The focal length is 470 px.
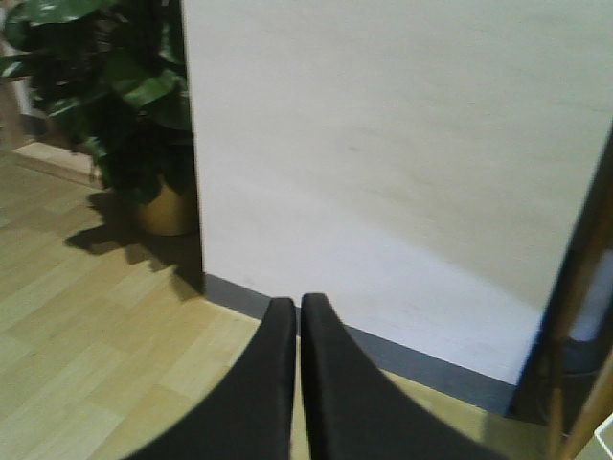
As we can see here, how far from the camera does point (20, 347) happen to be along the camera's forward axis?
133.3cm

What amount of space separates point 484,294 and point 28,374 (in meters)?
1.15

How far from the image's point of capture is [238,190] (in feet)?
4.18

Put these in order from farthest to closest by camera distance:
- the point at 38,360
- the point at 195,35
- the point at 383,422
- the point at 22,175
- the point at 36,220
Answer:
the point at 22,175
the point at 36,220
the point at 38,360
the point at 195,35
the point at 383,422

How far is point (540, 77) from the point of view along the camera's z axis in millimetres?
840

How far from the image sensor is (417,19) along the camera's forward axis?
34.86 inches

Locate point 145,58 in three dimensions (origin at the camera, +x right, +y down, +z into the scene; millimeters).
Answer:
(-446, -444, 1399)

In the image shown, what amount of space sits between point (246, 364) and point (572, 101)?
0.92 metres

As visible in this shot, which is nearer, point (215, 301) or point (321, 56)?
point (321, 56)

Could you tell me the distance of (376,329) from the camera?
3.409 ft

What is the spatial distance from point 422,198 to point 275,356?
821 mm

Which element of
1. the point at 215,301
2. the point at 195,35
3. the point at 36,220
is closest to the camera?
the point at 195,35

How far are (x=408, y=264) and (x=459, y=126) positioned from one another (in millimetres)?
285

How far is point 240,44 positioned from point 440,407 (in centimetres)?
91.0

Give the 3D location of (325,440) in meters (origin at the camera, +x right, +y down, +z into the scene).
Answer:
(0.004, 0.034, 0.071)

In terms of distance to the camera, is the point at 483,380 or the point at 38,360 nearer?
the point at 483,380

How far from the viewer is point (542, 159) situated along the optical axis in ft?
2.96

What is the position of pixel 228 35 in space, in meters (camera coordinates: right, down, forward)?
(-0.155, -0.395, 1.079)

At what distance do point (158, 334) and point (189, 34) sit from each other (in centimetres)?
84.0

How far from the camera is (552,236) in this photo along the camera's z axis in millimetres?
830

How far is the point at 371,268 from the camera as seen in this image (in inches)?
38.47

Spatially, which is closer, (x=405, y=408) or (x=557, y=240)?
(x=405, y=408)

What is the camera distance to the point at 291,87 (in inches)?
41.87
